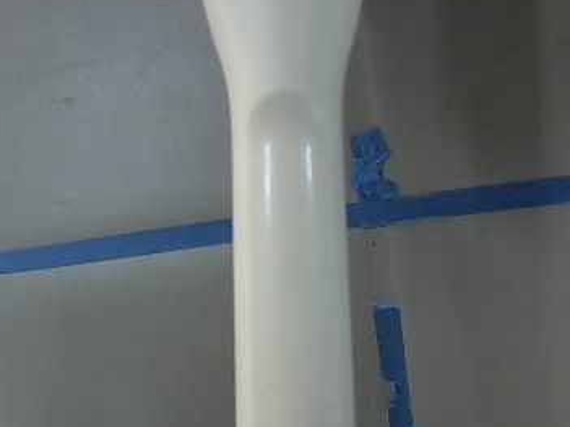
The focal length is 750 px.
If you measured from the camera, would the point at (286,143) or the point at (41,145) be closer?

point at (286,143)

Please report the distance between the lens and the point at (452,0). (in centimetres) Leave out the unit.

25.6

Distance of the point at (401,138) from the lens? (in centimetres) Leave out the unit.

27.1

